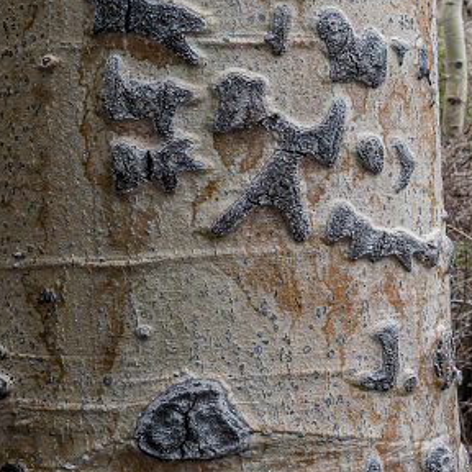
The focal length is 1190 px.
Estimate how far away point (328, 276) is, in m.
0.737
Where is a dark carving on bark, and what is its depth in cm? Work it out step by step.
Position in the image: (284, 158)
Edges: (259, 77), (295, 240)
Size in pixels = √((295 − 259)² + (240 − 77)²) = 167 px
Actual size ≈ 10.2 cm
Distance = focal length × actual size ÷ size in pixels = 1190 × 10.2 ÷ 167 = 72.7 cm
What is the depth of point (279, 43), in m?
0.735
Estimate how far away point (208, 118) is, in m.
0.731
